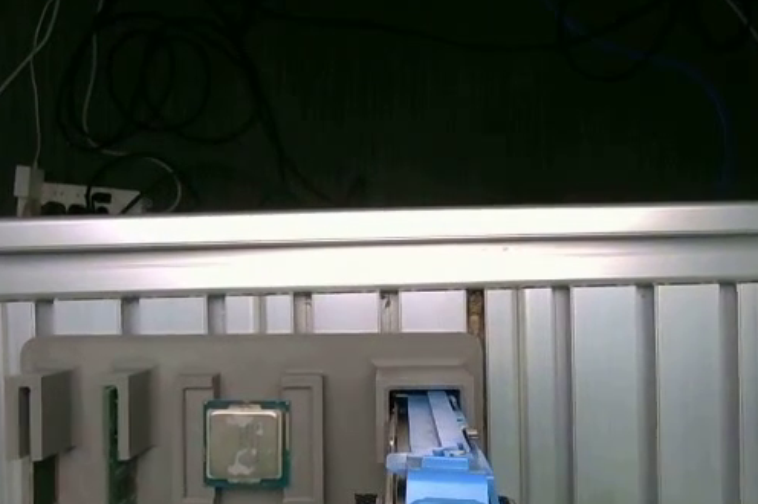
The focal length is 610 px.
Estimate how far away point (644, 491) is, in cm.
28.1
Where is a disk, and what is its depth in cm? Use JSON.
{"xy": [445, 503], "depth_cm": 12.6}
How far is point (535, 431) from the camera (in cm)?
28.0
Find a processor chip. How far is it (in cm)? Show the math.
Pixel: (243, 443)
Edge pixels: (204, 444), (289, 444)
Size in pixels = 289 - 204 = 85 px
Physical size ≈ 3.7 cm
Distance = focal length * physical size / size in pixels = 610 * 3.7 / 85 = 26.6 cm
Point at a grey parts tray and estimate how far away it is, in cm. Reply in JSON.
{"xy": [332, 358], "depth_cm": 27.1}
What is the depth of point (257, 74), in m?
1.10
